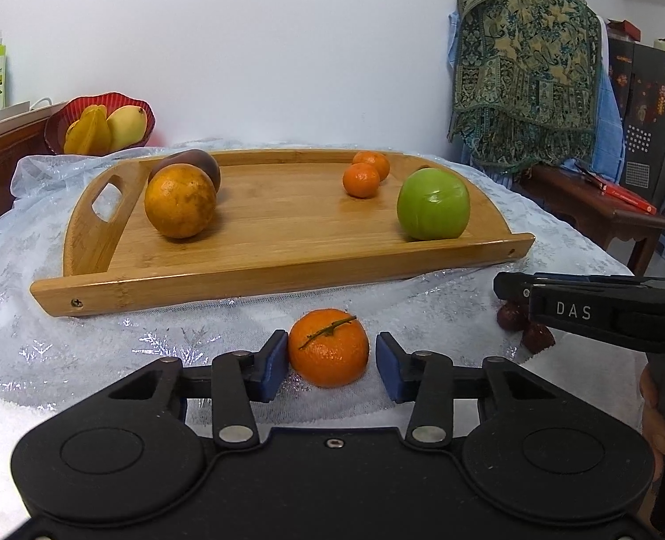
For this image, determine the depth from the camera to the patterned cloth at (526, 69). about 63.4 cm
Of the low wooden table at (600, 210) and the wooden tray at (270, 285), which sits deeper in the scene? the low wooden table
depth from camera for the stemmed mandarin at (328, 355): about 14.8 cm
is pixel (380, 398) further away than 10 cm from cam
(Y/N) Y
